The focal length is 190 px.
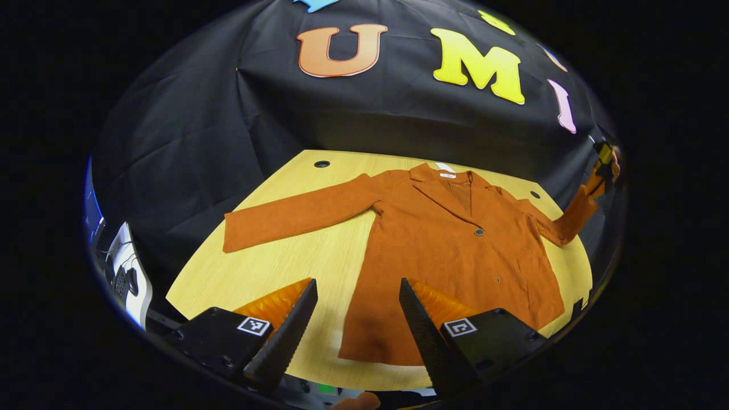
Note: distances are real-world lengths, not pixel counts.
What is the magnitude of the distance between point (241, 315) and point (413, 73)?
66.5 centimetres

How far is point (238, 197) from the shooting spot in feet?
2.228

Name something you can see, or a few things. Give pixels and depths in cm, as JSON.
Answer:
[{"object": "orange jacket", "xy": [455, 251], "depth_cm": 29.5}, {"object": "wooden table", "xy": [296, 268], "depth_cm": 26.9}]

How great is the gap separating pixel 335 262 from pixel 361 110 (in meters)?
0.525

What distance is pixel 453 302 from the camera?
3.72 inches

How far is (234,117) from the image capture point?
1.655 ft

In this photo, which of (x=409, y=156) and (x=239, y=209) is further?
(x=409, y=156)

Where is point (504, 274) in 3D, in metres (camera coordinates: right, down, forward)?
(0.261, 0.140, 0.238)

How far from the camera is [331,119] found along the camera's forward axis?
57.3cm

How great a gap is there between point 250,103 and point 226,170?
1.077 feet

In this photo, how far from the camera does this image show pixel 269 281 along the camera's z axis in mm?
242

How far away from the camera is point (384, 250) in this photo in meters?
0.302

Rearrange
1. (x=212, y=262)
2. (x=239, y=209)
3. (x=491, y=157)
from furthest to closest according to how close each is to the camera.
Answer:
1. (x=491, y=157)
2. (x=239, y=209)
3. (x=212, y=262)

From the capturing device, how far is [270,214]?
36.3 centimetres

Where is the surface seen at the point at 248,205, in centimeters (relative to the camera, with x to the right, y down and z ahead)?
(-28.2, -0.5, 38.9)

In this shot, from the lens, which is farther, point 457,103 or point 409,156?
point 409,156

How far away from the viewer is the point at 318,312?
0.210 m

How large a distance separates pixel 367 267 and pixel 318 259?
0.083 metres
